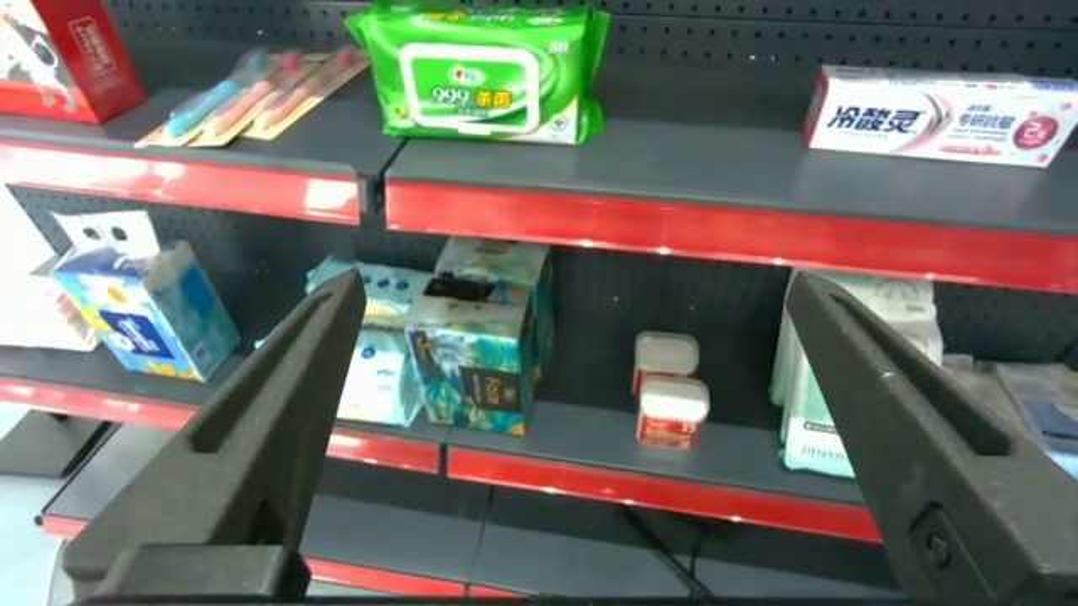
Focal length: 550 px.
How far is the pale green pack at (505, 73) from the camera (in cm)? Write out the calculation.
Physical span ≈ 18.9 cm
Opposite edges: (373, 70), (594, 76)
Apparent span = √((594 − 373)² + (76 − 70)²) = 221 px
Distance = focal length × physical span ÷ apparent span = 550 × 18.9 ÷ 221 = 47.0 cm
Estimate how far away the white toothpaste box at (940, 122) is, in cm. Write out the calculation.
Physical span ≈ 6.6 cm
Opposite edges: (938, 159), (944, 74)
Apparent span = √((944 − 938)² + (159 − 74)²) = 85 px
Distance = focal length × physical span ÷ apparent span = 550 × 6.6 ÷ 85 = 42.7 cm
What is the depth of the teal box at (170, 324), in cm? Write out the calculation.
Physical span ≈ 23.0 cm
Opposite edges: (112, 250), (210, 376)
Apparent span = √((210 − 112)² + (376 − 250)²) = 160 px
Distance = focal length × physical span ÷ apparent span = 550 × 23.0 ÷ 160 = 79.1 cm
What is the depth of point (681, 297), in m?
0.85
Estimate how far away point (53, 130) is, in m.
0.54
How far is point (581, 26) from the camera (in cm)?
42.3
